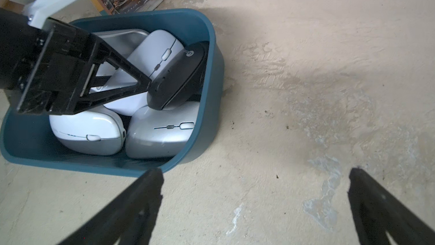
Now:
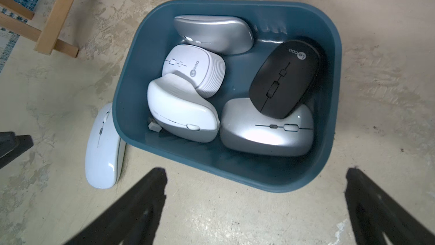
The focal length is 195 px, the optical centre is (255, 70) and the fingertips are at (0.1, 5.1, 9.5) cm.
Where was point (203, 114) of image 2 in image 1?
[105, 123]
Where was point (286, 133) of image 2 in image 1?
[182, 131]
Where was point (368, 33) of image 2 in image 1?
[260, 33]
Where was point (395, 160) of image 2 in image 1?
[282, 137]
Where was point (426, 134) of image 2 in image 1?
[305, 110]
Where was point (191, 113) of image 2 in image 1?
[92, 124]
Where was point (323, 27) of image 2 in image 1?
[204, 26]
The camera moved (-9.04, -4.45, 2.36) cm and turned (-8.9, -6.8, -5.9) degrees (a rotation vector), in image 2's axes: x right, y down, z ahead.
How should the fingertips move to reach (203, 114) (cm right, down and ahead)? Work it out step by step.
Match in image 1: (105, 123)
Lens distortion: small
Corrected for the turn = (105, 123) rotated by (8.9, 6.8, 5.9) degrees = (139, 76)
Shift in x = 139 - 203 = -64 px
Pixels from centre = 139 - 255 = -116 px
Depth = (focal length * move right - pixels from centre * move ahead) / shift = (195 * (-9.04) - (-116) * 2.36) / (-64) = (-1762.8 - (-273.76)) / (-64) = -1489.04 / (-64) = 23.3 cm
Right of the camera ≈ -6.1 cm
Down from the camera ≈ 4.9 cm
Offset = (right, down, depth) - fingertips = (-6.1, 4.9, 23.3) - (0.1, 5.1, 9.5) = (-6.2, -0.2, 13.8) cm
If I closed now, would that point be between the fingertips? no
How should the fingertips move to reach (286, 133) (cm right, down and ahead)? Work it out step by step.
Match in image 1: (182, 131)
Lens distortion: small
Corrected for the turn = (182, 131) rotated by (8.9, 6.8, 5.9) degrees = (205, 91)
Shift in x = 205 - 286 = -81 px
Pixels from centre = 205 - 255 = -50 px
Depth = (focal length * move right - pixels from centre * move ahead) / shift = (195 * (-9.04) - (-50) * 2.36) / (-81) = (-1762.8 - (-118)) / (-81) = -1644.8 / (-81) = 20.3 cm
Right of the camera ≈ 3.2 cm
Down from the camera ≈ 6.1 cm
Offset = (right, down, depth) - fingertips = (3.2, 6.1, 20.3) - (0.1, 5.1, 9.5) = (3.1, 1.0, 10.8) cm
If I closed now, would that point be between the fingertips? no
